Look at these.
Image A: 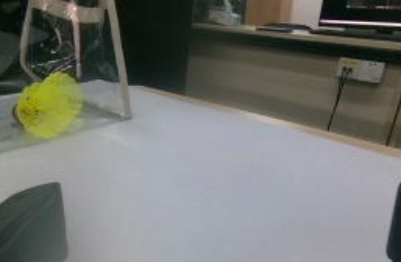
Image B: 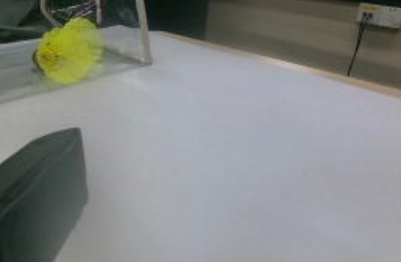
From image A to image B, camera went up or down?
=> down
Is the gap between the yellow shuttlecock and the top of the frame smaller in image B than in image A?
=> yes
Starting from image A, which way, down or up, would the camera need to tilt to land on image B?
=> down
